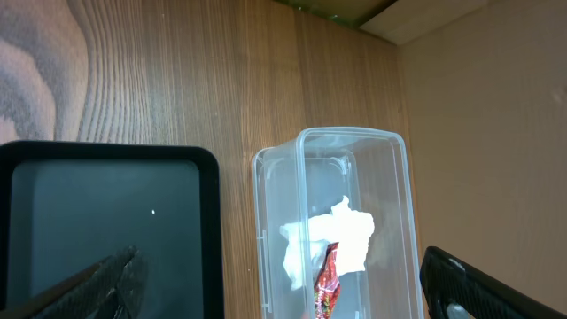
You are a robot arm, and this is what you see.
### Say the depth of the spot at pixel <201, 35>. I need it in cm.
37.1

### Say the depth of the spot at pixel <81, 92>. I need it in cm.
29.0

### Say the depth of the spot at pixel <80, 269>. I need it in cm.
26.8

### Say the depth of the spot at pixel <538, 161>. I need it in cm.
42.2

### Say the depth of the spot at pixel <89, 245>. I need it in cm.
27.5

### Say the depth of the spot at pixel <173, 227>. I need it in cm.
31.9

